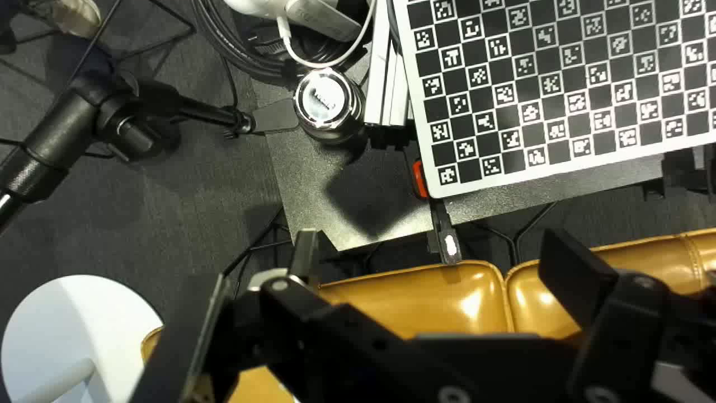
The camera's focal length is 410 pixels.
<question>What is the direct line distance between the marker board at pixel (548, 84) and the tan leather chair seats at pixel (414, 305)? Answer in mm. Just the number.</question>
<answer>279</answer>
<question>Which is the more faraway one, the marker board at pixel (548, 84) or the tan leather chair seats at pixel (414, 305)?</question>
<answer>tan leather chair seats</answer>
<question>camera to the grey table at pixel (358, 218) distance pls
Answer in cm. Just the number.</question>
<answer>47.9</answer>
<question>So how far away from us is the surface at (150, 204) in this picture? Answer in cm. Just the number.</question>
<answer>136.0</answer>
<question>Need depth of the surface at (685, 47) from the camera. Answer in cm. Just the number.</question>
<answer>36.9</answer>
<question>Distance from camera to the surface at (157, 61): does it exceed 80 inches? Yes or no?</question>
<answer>no</answer>
